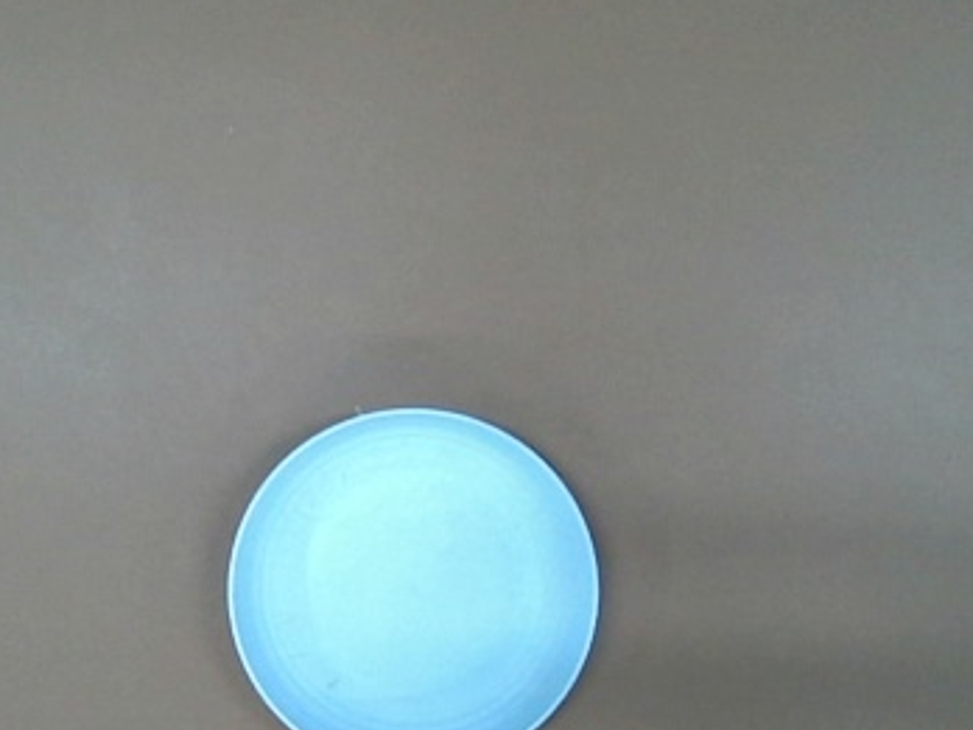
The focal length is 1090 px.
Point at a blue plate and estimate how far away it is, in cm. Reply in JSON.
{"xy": [412, 571], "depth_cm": 60.2}
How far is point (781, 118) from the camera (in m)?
0.582
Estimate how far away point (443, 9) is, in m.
0.579
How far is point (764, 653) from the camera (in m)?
0.610
